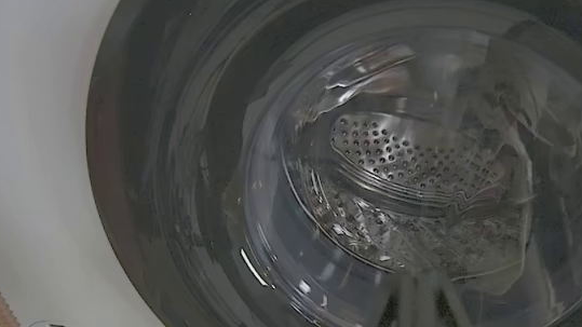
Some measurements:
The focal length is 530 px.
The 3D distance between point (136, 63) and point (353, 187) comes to 180 mm.
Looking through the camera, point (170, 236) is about 433 mm away.
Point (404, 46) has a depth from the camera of 349 mm.
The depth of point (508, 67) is 337 mm.
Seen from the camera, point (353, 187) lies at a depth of 438 mm.
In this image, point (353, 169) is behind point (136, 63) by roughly 58 mm.
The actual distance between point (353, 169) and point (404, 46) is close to 117 mm.
